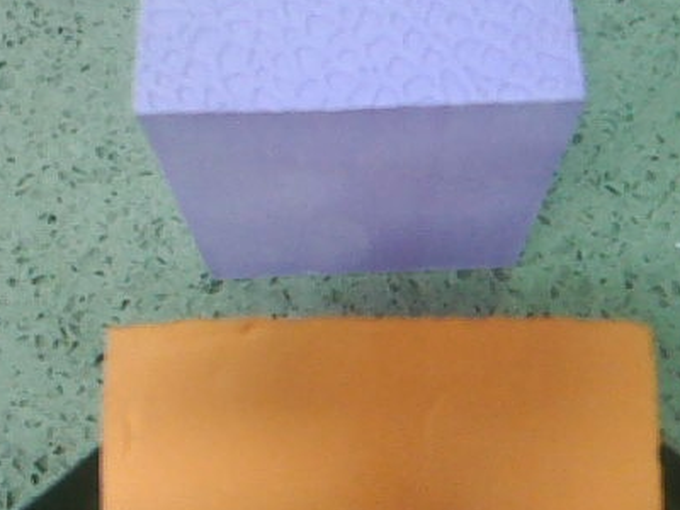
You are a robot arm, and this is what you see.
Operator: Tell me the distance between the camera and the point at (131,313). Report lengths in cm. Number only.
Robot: 16.4
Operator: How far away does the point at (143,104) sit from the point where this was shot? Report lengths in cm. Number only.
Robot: 11.2
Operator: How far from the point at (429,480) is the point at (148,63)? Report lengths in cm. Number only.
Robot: 6.7
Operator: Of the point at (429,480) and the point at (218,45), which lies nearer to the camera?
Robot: point at (429,480)
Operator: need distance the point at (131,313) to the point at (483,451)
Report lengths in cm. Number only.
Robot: 9.7
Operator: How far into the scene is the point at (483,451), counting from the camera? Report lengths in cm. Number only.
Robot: 8.4
